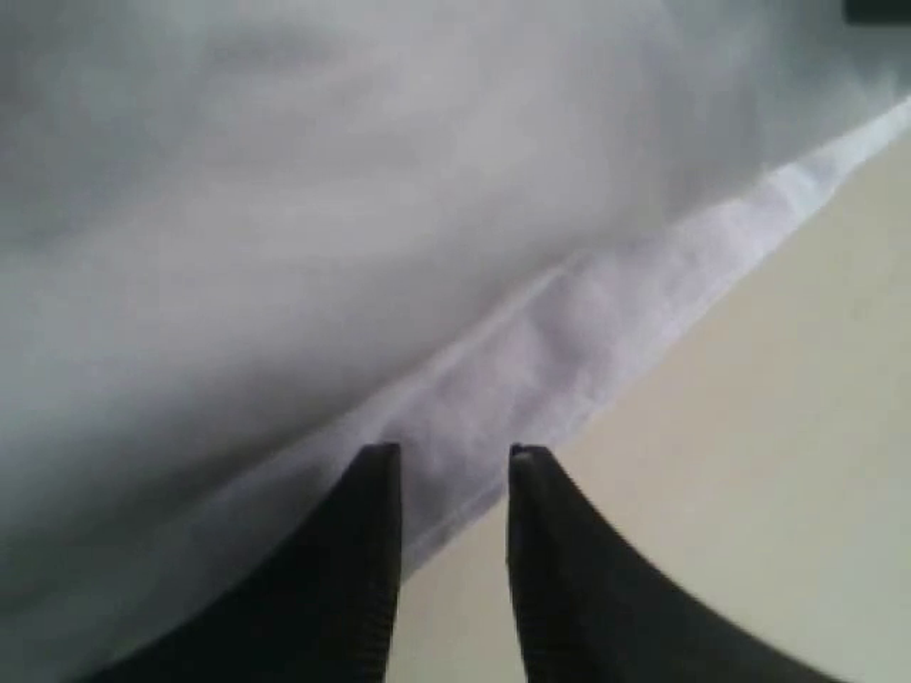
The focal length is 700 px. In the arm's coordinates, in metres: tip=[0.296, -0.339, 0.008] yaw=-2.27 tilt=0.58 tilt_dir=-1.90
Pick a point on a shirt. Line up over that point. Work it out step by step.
Shirt: at (429, 215)
Going straight down, the gripper lands at: (402, 455)
Error right in the picture ≈ 0.007 m
Error up in the picture ≈ 0.046 m
Picture right, in the arm's axes = (cos(yaw), sin(yaw)) = (cos(-2.27), sin(-2.27)) = (-0.644, -0.765)
Picture up, in the arm's axes = (-sin(yaw), cos(yaw)) = (0.765, -0.644)
Move = error right · picture right + error up · picture up = 0.007 · (-0.644, -0.765) + 0.046 · (0.765, -0.644) = (0.031, -0.035) m
Target = tip + move = (0.296, -0.339) + (0.031, -0.035) = (0.327, -0.374) m
Length of the move = √(0.031² + (-0.035)²) = 0.047 m
Lined up to begin with (within 0.02 m)? 0.047 ≥ 0.02, so no
